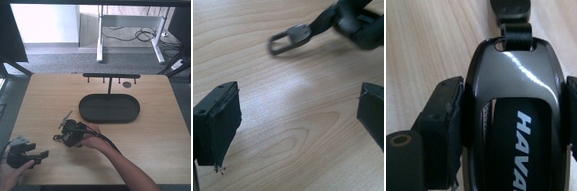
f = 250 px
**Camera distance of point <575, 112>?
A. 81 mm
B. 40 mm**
A.

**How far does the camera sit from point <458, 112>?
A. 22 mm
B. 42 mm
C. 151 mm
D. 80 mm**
D.

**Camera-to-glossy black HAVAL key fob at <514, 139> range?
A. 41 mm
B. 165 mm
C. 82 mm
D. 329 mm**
C.

